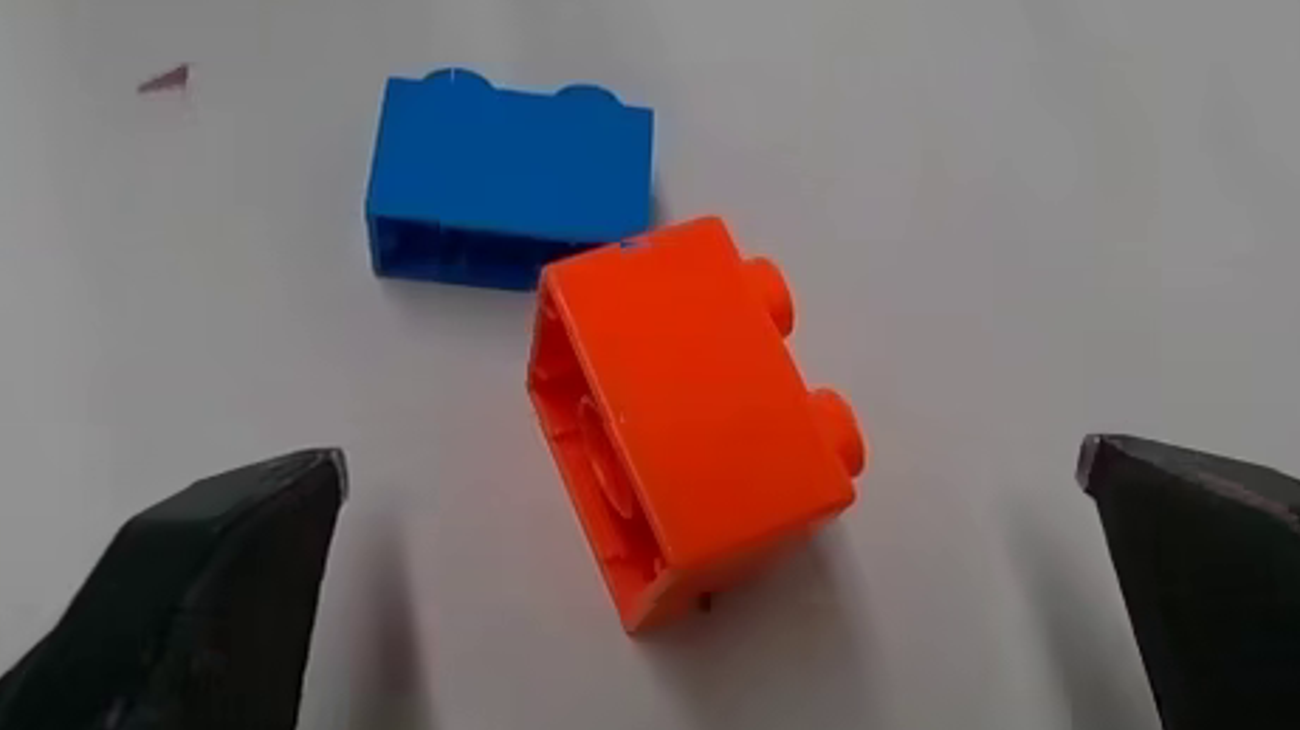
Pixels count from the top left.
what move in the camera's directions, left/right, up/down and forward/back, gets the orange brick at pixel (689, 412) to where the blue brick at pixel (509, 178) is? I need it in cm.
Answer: 1.9 to the left, 2.6 up and 2.6 forward
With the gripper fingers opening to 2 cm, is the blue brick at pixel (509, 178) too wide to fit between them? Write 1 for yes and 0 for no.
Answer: 1
